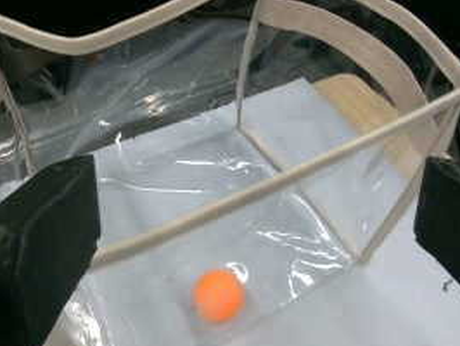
Please work out how wide the orange ping-pong ball is. Roughly is fine.
4 cm
Tell me the distance from the viewpoint to the orange ping-pong ball. Roughly is fine.
29 cm
